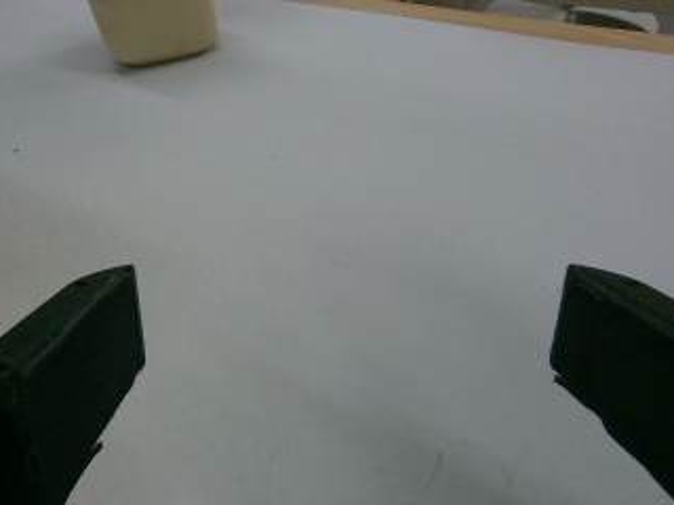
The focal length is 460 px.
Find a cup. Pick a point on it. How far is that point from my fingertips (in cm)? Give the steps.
Where the fingertips would meet: at (342, 278), depth ≈ 11.2 cm
Cup: at (154, 30), depth ≈ 31.5 cm
Forward = object depth − fingertip depth = 31.5 − 11.2 = 20.3 cm
Right of the fingertips ≈ -11.4 cm
Down from the fingertips ≈ -16.0 cm
Straight-line distance = √(forward² + right² + down²) = √(20.3² + (-11.4)² + (-16.0)²) = 28.2 cm
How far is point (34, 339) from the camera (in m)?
0.064
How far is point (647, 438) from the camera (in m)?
0.065
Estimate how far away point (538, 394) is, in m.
0.141
